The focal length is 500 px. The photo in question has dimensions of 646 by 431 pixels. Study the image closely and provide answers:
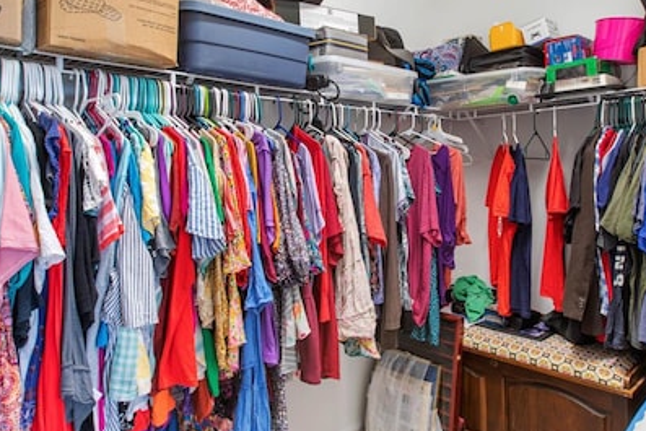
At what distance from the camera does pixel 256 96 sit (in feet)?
6.35

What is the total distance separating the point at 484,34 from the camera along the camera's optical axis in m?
2.91

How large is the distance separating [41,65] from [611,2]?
2522mm

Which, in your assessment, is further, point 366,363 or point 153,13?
point 366,363

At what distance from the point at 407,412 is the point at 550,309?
0.94 metres

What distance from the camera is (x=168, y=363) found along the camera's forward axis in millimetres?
1553

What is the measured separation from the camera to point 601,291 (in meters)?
2.16

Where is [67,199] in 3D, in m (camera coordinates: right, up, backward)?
(-0.66, 0.05, -1.36)

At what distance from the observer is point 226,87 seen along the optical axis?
1982 mm

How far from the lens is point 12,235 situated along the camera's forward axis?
121 centimetres

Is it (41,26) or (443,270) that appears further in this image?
(443,270)

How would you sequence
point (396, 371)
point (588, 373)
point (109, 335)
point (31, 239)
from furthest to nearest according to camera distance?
point (396, 371), point (588, 373), point (109, 335), point (31, 239)

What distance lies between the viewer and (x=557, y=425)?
2.29 metres

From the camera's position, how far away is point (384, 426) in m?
2.76

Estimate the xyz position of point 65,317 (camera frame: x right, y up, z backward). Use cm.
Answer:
(-65, -25, -136)

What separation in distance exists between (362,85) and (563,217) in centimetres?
122

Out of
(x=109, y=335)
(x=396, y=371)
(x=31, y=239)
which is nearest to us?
(x=31, y=239)

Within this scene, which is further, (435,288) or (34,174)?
(435,288)

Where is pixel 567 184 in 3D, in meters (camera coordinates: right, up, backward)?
(1.29, 0.17, -2.55)

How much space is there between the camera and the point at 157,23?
156 cm

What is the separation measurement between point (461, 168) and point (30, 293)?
1848 mm

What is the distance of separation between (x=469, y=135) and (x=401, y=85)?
2.85 feet

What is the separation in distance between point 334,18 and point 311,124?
19.5 inches
